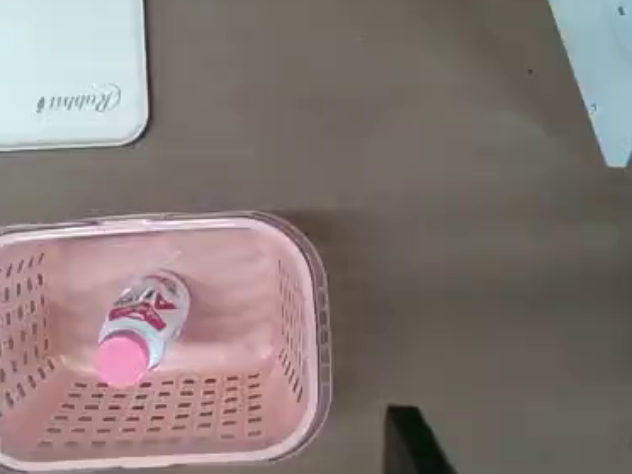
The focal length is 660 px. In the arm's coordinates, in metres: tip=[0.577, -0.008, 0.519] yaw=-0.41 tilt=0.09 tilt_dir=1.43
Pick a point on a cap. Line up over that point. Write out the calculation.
Cap: pixel (123, 361)
Going straight down, the gripper lands at: (243, 229)
Error right in the picture ≈ -0.083 m
Error up in the picture ≈ -0.078 m
Picture right, in the arm's axes = (cos(yaw), sin(yaw)) = (cos(-0.41), sin(-0.41)) = (0.917, -0.399)
Picture up, in the arm's axes = (-sin(yaw), cos(yaw)) = (0.399, 0.917)
Move = error right × picture right + error up × picture up = -0.083 × (0.917, -0.399) + (-0.078) × (0.399, 0.917) = (-0.107, -0.038) m
New position = tip + move = (0.577, -0.008) + (-0.107, -0.038) = (0.470, -0.046) m
Distance to move = √((-0.107)² + (-0.038)²) = 0.114 m
Already lined up (within 0.02 m)? 0.114 ≥ 0.02, so no
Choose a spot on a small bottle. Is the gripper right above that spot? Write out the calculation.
Small bottle: pixel (146, 318)
Going straight down, the gripper lands at: (243, 229)
Error right in the picture ≈ -0.072 m
Error up in the picture ≈ -0.057 m
Picture right, in the arm's axes = (cos(yaw), sin(yaw)) = (cos(-0.41), sin(-0.41)) = (0.917, -0.399)
Picture up, in the arm's axes = (-sin(yaw), cos(yaw)) = (0.399, 0.917)
Move = error right × picture right + error up × picture up = -0.072 × (0.917, -0.399) + (-0.057) × (0.399, 0.917) = (-0.089, -0.024) m
New position = tip + move = (0.577, -0.008) + (-0.089, -0.024) = (0.488, -0.032) m
Distance to move = √((-0.089)² + (-0.024)²) = 0.092 m
Lined up (within 0.02 m)? 0.092 ≥ 0.02, so no
